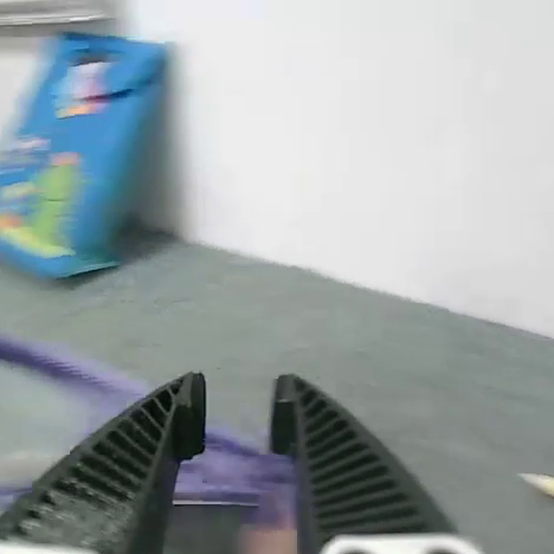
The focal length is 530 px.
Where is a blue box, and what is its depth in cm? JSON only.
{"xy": [75, 154], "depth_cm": 56.4}
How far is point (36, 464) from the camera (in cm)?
34.5
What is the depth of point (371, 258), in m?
0.52
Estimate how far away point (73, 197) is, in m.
0.55
